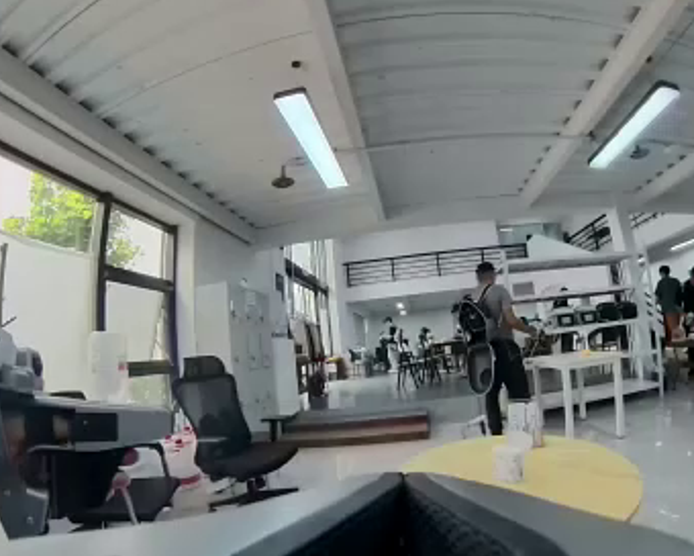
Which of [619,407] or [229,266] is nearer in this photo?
[619,407]

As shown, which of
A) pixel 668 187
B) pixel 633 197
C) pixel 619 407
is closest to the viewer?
pixel 619 407

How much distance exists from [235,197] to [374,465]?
330.1 centimetres

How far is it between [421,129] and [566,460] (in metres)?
2.739

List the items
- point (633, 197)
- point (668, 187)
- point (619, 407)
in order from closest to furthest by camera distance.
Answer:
point (619, 407), point (668, 187), point (633, 197)

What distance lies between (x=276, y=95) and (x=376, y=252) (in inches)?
141.26

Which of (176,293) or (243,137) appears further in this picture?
(176,293)

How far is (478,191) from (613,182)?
75.49 inches

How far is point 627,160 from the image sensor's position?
2635 mm

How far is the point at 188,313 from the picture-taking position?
3.164 metres

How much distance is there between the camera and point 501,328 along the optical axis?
2.375m

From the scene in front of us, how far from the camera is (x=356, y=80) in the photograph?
2.085 metres

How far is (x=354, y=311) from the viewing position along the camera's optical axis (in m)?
5.237

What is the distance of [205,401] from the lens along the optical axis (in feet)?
6.608

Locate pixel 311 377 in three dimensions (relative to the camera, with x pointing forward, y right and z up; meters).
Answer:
(4.913, -0.617, -1.608)

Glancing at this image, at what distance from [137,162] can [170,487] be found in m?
2.564

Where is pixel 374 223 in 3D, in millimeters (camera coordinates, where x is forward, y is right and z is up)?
(4143, 360, 733)

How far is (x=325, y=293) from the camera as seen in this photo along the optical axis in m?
5.217

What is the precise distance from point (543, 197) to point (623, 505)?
4.287 meters

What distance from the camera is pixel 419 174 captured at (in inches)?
132.68

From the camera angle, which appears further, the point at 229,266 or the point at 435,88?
the point at 229,266

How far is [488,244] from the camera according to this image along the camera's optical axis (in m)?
4.717

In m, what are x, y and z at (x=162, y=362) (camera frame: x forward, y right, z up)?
(3.020, -1.975, -0.831)
